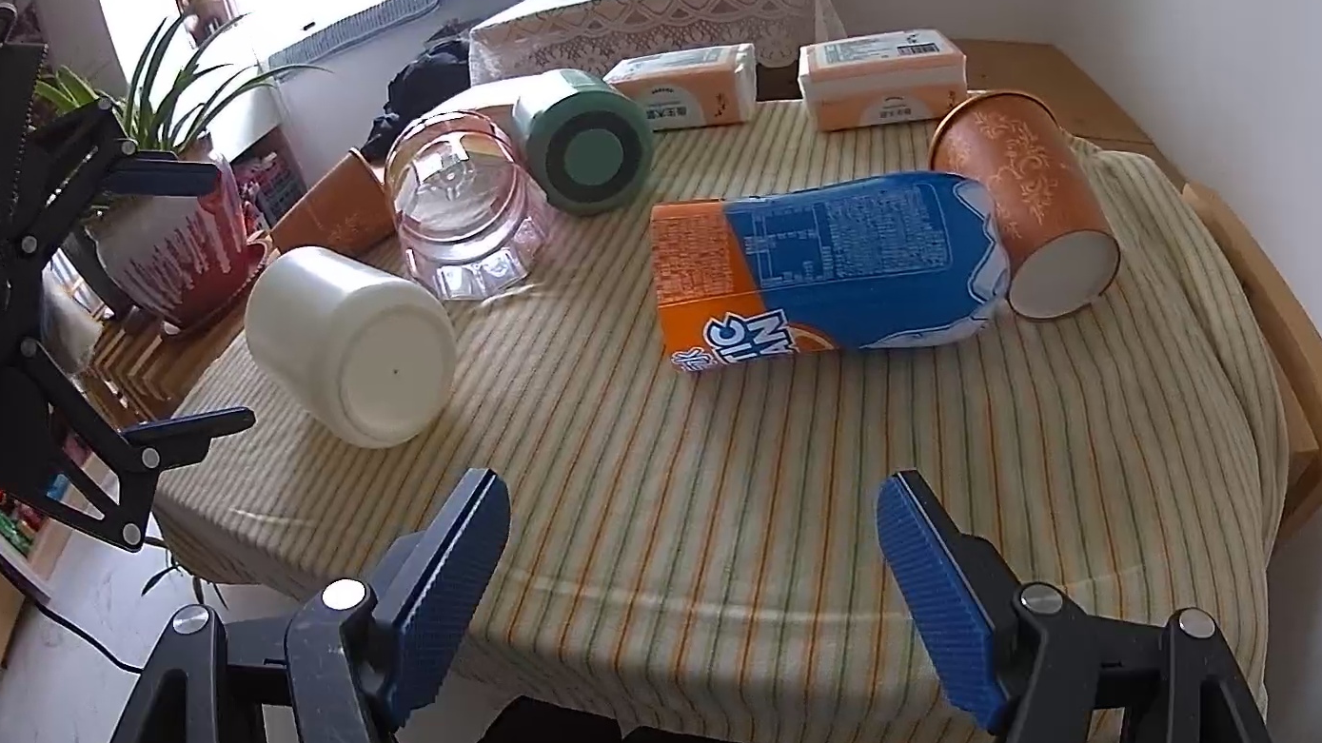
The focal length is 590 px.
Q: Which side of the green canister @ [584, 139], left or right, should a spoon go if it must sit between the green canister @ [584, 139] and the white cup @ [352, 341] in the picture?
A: left
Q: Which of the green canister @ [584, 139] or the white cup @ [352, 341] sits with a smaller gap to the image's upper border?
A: the green canister
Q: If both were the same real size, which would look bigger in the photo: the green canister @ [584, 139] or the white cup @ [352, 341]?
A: the white cup
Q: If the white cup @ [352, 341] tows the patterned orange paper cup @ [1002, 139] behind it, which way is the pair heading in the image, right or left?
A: left
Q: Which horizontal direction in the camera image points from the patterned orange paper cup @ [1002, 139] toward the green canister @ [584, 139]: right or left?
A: left
